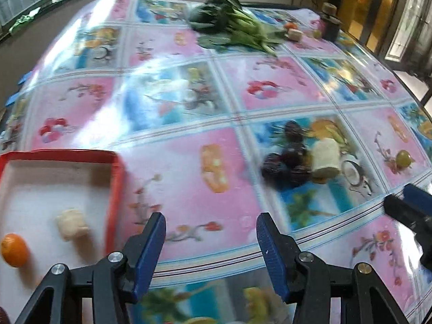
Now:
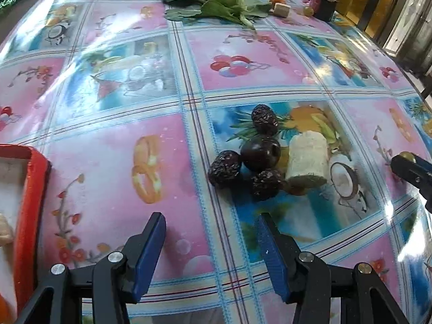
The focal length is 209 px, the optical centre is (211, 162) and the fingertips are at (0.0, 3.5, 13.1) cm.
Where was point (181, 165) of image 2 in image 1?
[238, 165]
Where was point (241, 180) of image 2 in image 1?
[282, 173]
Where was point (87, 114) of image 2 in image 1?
[152, 127]
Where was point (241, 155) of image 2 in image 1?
[281, 155]
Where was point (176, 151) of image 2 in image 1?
[233, 155]
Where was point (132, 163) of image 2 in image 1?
[200, 164]
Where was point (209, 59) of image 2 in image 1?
[245, 84]
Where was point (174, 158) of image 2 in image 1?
[233, 160]
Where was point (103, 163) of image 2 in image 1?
[175, 165]
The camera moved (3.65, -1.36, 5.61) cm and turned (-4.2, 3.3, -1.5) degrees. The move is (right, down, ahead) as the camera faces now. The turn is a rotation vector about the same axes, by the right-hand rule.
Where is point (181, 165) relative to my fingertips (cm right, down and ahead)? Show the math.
In image 1: (238, 165)
Lens distortion: small
Corrected for the turn = (238, 165) rotated by (4.2, -3.3, 1.5) degrees = (226, 150)
Disparity in x = 226 − 181 = 45 px
Pixels from centre = 226 − 211 = 15 px
Depth = (focal length × move right − pixels from centre × move ahead) ÷ disparity = (209 × 3.65 − 15 × 5.61) ÷ 45 = (762.85 − 84.15) ÷ 45 = 678.7 ÷ 45 = 15.1 cm
Right of the camera = (x − centre x) × depth ÷ focal length = (181 − 211) × 15.1 ÷ 209 = -2.2 cm
Down from the camera = (y − centre y) × depth ÷ focal length = (165 − 162) × 15.1 ÷ 209 = 0.2 cm
From the fingertips = (right, down, depth) − fingertips = (-2.2, 0.2, 15.1) − (0.0, 3.5, 13.1) = (-2.2, -3.3, 2.0) cm
If I closed now, would that point be between the fingertips? no
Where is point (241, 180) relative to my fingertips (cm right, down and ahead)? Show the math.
In image 1: (282, 173)
Lens distortion: too large to triangulate
Depth by eye ≈ 14.3 cm
Right of the camera = (x − centre x) × depth ÷ focal length = (241 − 211) × 14.3 ÷ 209 = 2.1 cm
Down from the camera = (y − centre y) × depth ÷ focal length = (180 − 162) × 14.3 ÷ 209 = 1.2 cm
From the fingertips = (right, down, depth) − fingertips = (2.1, 1.2, 14.3) − (0.0, 3.5, 13.1) = (2.1, -2.3, 1.2) cm
If I closed now, would that point be between the fingertips? no
